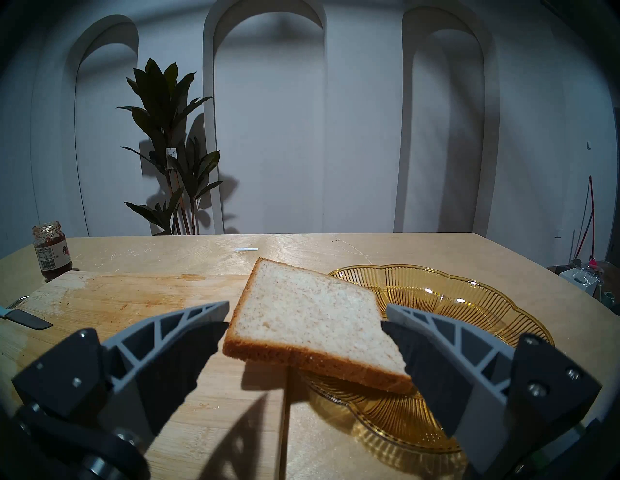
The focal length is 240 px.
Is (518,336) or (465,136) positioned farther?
(465,136)

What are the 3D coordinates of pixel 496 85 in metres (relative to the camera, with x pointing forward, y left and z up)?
(1.433, -1.423, 1.161)

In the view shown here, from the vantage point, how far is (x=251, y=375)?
153mm

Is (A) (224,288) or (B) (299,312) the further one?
(A) (224,288)

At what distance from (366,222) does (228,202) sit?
1062 mm

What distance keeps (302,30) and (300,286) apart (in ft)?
6.497

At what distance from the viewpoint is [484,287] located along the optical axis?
0.226 meters

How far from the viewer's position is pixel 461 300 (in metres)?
0.236

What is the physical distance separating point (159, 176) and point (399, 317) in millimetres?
1858

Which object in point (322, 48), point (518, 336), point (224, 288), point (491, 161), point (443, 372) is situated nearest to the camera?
point (443, 372)

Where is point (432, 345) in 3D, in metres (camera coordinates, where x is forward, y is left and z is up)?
(0.077, -0.044, -0.037)

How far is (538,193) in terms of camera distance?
1620 millimetres

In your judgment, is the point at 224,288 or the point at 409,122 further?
the point at 409,122

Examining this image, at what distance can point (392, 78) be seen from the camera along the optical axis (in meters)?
1.401

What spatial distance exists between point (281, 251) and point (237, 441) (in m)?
0.335

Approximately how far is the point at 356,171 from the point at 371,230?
1.436ft

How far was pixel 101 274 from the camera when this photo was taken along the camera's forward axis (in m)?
0.290

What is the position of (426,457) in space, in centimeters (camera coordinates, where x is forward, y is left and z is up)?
(10.9, -6.9, -12.5)

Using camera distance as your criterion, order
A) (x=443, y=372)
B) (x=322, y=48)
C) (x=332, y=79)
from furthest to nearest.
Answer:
(x=322, y=48)
(x=332, y=79)
(x=443, y=372)

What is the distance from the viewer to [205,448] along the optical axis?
0.102 meters

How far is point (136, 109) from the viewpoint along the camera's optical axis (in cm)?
115.5

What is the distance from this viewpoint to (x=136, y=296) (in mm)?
242

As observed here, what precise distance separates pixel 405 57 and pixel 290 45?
2.784 ft
